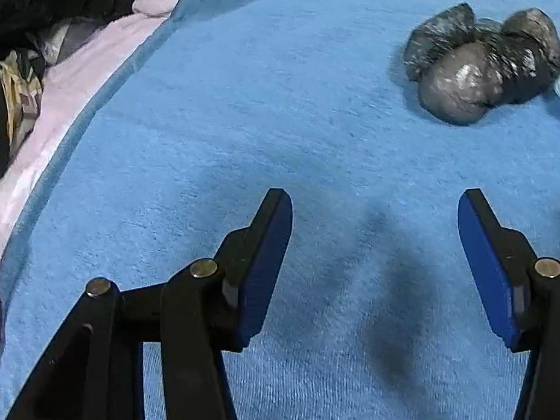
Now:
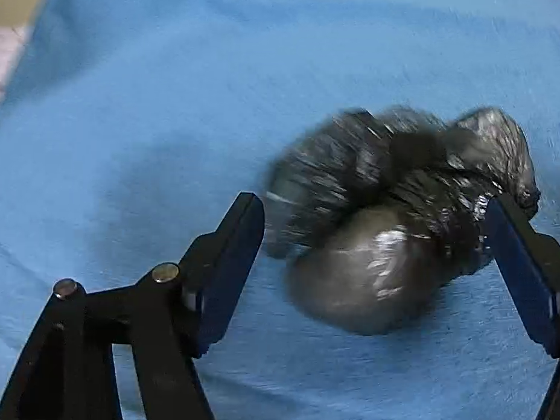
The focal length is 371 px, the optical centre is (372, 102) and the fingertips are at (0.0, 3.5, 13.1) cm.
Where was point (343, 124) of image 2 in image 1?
[452, 12]
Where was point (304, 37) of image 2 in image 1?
out of view
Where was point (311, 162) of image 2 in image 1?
[435, 28]
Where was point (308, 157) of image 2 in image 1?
[432, 27]
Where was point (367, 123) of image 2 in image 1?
[467, 11]
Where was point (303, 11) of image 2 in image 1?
out of view
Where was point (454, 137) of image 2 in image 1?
[513, 21]
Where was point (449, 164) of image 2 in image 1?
[510, 32]
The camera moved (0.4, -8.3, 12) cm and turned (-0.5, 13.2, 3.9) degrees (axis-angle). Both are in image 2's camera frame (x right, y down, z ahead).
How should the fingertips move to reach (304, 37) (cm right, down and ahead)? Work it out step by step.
In image 1: out of view, so can't triangulate
Depth by eye ≈ 29.1 cm
Right of the camera ≈ -5.5 cm
Down from the camera ≈ -5.2 cm
Offset = (right, down, depth) − fingertips = (-5.5, -5.2, 29.1) − (0.0, 3.5, 13.1) = (-5.5, -8.7, 16.0) cm
Between the fingers? no
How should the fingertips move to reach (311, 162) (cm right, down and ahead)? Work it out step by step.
In image 1: (435, 28)
Lens distortion: small
Corrected for the turn = (435, 28) rotated by (0.5, -13.2, -3.9) degrees = (344, 24)
Parallax in y = 24 − 162 = -138 px
Pixels from centre = 24 − 102 = -78 px
Depth = (focal length × move down − pixels from centre × move ahead) / parallax = (371 × (-8.3) − (-78) × 12) / (-138) = (-3079.3 − (-936)) / (-138) = -2143.3 / (-138) = 15.5 cm
Right of the camera = (x − centre x) × depth / focal length = (311 − 372) × 15.5 / 371 = -2.5 cm
Down from the camera = (y − centre y) × depth / focal length = (162 − 102) × 15.5 / 371 = 2.5 cm
Offset = (right, down, depth) − fingertips = (-2.5, 2.5, 15.5) − (0.0, 3.5, 13.1) = (-2.5, -1.0, 2.4) cm
Between the fingers? no
